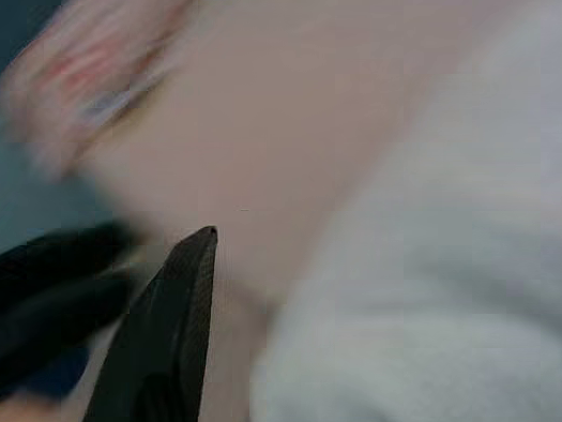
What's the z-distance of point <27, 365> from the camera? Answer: Roughly 0.139 meters.
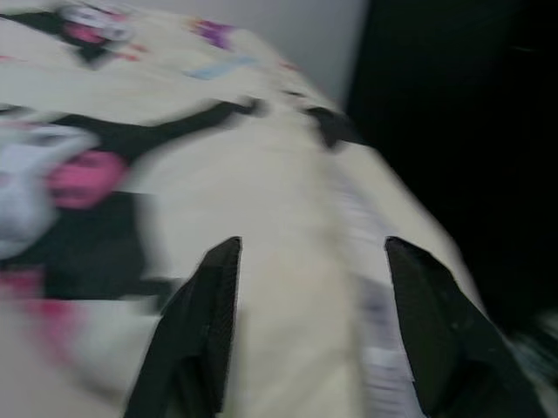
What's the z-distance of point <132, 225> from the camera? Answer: Roughly 0.169 meters.
